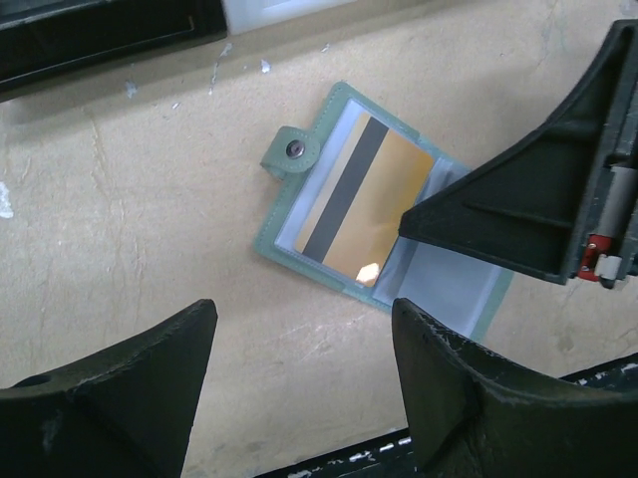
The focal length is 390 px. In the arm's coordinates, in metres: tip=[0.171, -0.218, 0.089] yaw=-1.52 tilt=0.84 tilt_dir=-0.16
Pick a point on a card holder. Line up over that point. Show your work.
Card holder: pixel (357, 169)
Where the gripper would land: (278, 283)
Offset right in the image ~ 0.046 m
Offset up in the image ~ 0.066 m
Image right, in the arm's axes = (cos(yaw), sin(yaw)) = (cos(-1.52), sin(-1.52)) = (0.051, -0.999)
Image up, in the arm's axes = (-sin(yaw), cos(yaw)) = (0.999, 0.051)
Move = offset right * image right + offset up * image up = 0.046 * (0.051, -0.999) + 0.066 * (0.999, 0.051) = (0.068, -0.043) m
New position = tip + move = (0.171, -0.218) + (0.068, -0.043) = (0.239, -0.261) m
Distance to move = sqrt(0.068**2 + (-0.043)**2) = 0.080 m
Lined up to begin with (within 0.02 m)? 0.080 >= 0.02, so no
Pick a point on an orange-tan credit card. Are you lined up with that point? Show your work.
Orange-tan credit card: pixel (377, 176)
Where the gripper would land: (278, 283)
Offset right in the image ~ 0.059 m
Offset up in the image ~ 0.062 m
Image right, in the arm's axes = (cos(yaw), sin(yaw)) = (cos(-1.52), sin(-1.52)) = (0.051, -0.999)
Image up, in the arm's axes = (-sin(yaw), cos(yaw)) = (0.999, 0.051)
Move = offset right * image right + offset up * image up = 0.059 * (0.051, -0.999) + 0.062 * (0.999, 0.051) = (0.065, -0.056) m
New position = tip + move = (0.171, -0.218) + (0.065, -0.056) = (0.236, -0.274) m
Distance to move = sqrt(0.065**2 + (-0.056)**2) = 0.086 m
Lined up (within 0.02 m)? 0.086 >= 0.02, so no
